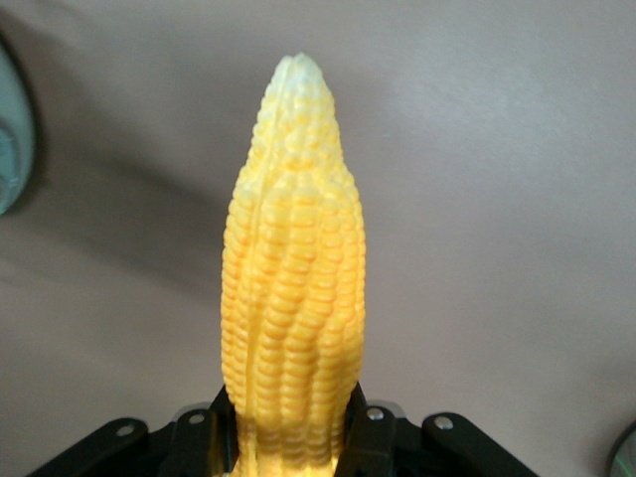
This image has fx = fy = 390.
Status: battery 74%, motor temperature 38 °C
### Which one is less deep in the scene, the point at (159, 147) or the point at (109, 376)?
the point at (159, 147)

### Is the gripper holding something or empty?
The gripper is holding something between its jaws.

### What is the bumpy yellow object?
It is an ear of corn, possibly a toy one.

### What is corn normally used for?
Eating as food

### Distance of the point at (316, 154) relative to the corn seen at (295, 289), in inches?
1.4 inches

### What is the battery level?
74%

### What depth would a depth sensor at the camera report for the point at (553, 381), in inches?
16.5 inches

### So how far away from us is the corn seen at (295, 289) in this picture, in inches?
3.8 inches

